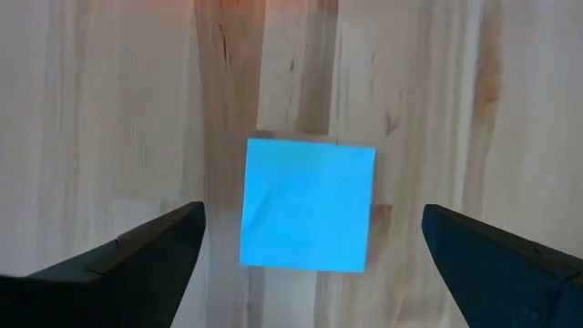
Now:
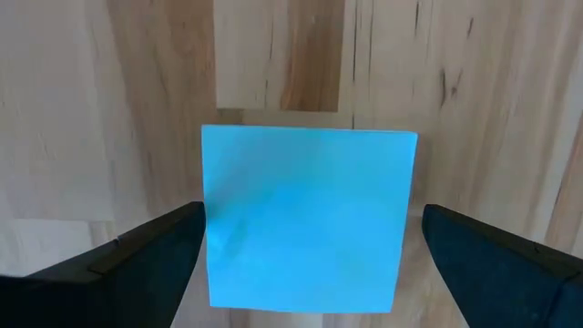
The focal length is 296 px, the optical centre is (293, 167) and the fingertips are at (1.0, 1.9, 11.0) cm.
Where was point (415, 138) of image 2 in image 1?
[374, 151]
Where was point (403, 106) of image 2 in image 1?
[365, 133]
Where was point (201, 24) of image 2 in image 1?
[253, 79]
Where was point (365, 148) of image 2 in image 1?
[344, 154]
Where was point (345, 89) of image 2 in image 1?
[333, 121]
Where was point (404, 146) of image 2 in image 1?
[367, 156]
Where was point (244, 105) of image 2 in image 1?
[273, 128]
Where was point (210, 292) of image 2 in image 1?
[241, 252]
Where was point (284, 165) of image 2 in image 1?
[296, 163]
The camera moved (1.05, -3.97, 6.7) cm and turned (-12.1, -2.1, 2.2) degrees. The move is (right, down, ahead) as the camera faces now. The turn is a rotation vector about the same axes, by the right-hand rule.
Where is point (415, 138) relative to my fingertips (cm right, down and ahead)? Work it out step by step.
Match in image 1: (374, 151)
Lens distortion: small
Without the rotation = (374, 151) rotated by (12.1, 2.1, -2.2) degrees = (387, 83)
Disparity in y = 83 − 138 = -55 px
Pixels from centre = 83 − 167 = -84 px
Depth = (focal length × move down − pixels from centre × move ahead) ÷ disparity = (296 × (-3.97) − (-84) × 6.7) ÷ (-55) = (-1175.12 − (-562.8)) ÷ (-55) = -612.32 ÷ (-55) = 11.1 cm
Right of the camera = (x − centre x) × depth ÷ focal length = (415 − 293) × 11.1 ÷ 296 = 4.6 cm
Down from the camera = (y − centre y) × depth ÷ focal length = (138 − 167) × 11.1 ÷ 296 = -1.1 cm
Offset = (right, down, depth) − fingertips = (4.6, -1.1, 11.1) − (1.0, 1.9, 11.0) = (3.6, -3.0, 0.1) cm
Between the fingers? no
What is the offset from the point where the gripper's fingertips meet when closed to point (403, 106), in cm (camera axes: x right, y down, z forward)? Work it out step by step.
Match in image 1: (365, 133)
Lens distortion: small
Without the rotation = (365, 133) rotated by (12.1, 2.1, -2.2) degrees = (378, 63)
Disparity in y = 63 − 106 = -43 px
Pixels from centre = 63 − 167 = -104 px
Depth = (focal length × move down − pixels from centre × move ahead) ÷ disparity = (296 × (-3.97) − (-104) × 6.7) ÷ (-43) = (-1175.12 − (-696.8)) ÷ (-43) = -478.32 ÷ (-43) = 11.1 cm
Right of the camera = (x − centre x) × depth ÷ focal length = (403 − 293) × 11.1 ÷ 296 = 4.1 cm
Down from the camera = (y − centre y) × depth ÷ focal length = (106 − 167) × 11.1 ÷ 296 = -2.3 cm
Offset = (right, down, depth) − fingertips = (4.1, -2.3, 11.1) − (1.0, 1.9, 11.0) = (3.1, -4.2, 0.1) cm
Between the fingers? no
